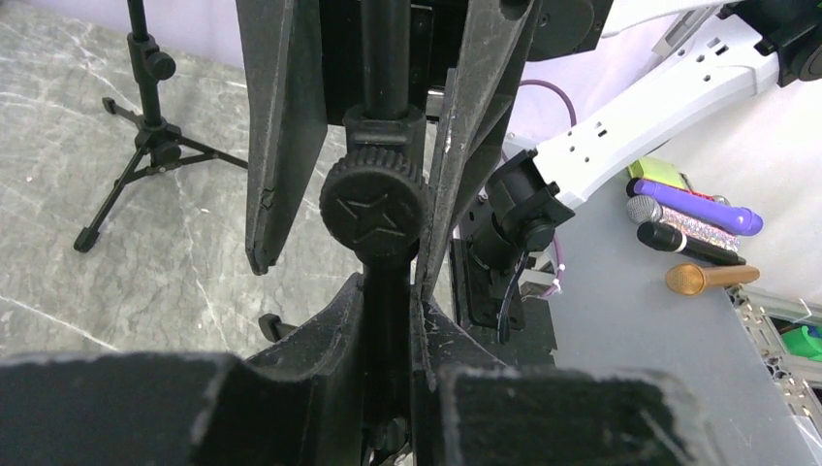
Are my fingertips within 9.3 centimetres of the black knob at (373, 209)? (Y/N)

Y

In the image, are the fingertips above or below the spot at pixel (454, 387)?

above

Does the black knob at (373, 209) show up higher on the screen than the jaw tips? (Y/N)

Y

